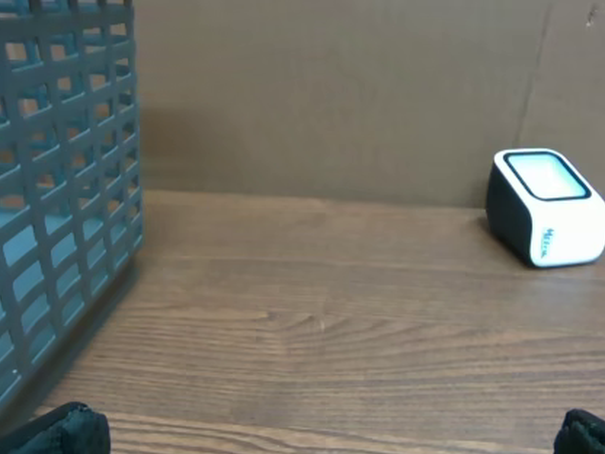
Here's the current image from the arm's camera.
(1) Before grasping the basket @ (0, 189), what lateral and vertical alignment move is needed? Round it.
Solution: 6 inches to the left, then 0 inches up
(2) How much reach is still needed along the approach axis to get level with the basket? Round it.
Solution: 6 inches
